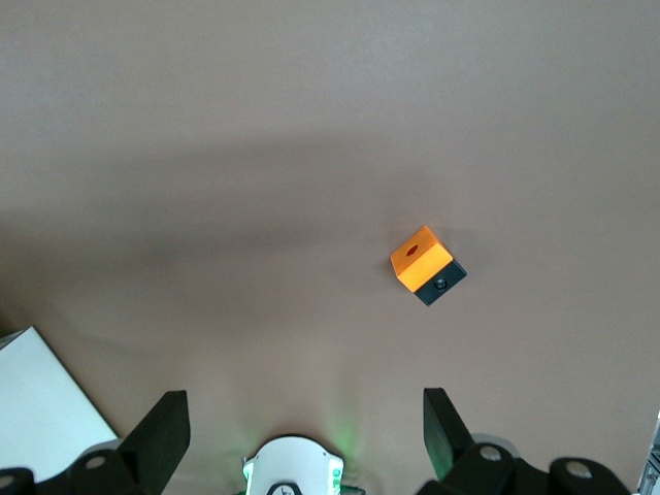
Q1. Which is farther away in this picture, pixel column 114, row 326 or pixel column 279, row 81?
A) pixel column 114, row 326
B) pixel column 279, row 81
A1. A

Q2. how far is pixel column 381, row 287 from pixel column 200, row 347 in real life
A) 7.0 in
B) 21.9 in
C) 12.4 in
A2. C

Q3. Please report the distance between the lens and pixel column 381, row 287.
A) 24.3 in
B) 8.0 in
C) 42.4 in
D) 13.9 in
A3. A

